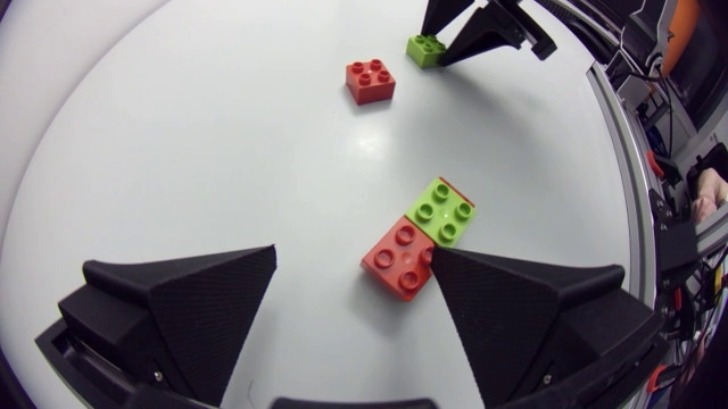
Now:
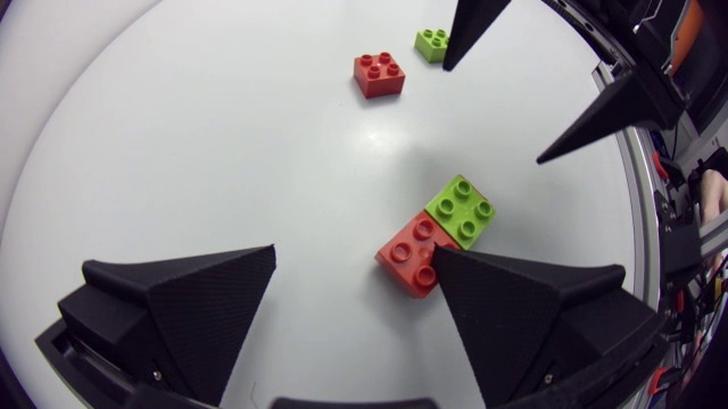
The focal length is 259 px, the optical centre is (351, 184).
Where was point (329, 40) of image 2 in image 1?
[321, 47]
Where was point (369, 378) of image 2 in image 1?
[362, 378]
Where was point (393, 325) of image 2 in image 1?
[384, 326]
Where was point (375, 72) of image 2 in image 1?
[366, 79]
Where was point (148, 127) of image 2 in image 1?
[145, 134]
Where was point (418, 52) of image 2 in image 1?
[409, 58]
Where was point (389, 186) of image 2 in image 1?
[380, 191]
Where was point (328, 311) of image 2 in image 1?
[321, 313]
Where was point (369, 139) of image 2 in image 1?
[360, 145]
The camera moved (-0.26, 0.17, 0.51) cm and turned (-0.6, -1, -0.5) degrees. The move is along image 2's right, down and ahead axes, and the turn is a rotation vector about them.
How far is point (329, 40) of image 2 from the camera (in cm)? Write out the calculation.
Same point in image 1: (321, 47)
Lens distortion: too large to triangulate
Depth by eye ≈ 22.8 cm
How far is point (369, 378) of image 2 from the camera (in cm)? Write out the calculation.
Same point in image 1: (362, 378)
Lens distortion: too large to triangulate
Depth by eye ≈ 11.0 cm
